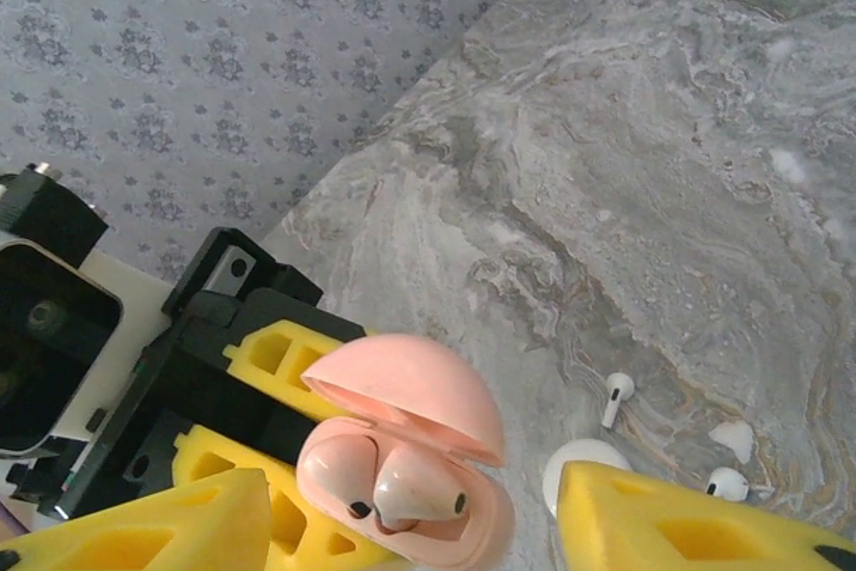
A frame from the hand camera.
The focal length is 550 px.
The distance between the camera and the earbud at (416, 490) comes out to 0.099 m.
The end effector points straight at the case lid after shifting 0.002 m left and 0.011 m up.
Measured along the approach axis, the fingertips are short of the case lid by 0.016 m.
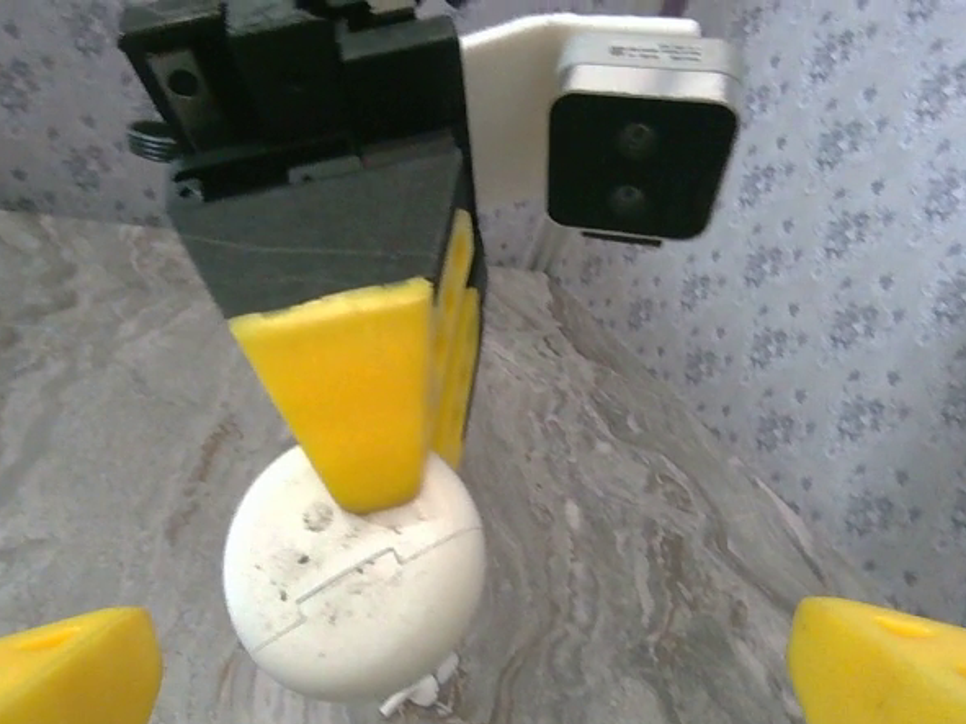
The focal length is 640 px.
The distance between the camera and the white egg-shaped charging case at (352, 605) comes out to 0.108 m.
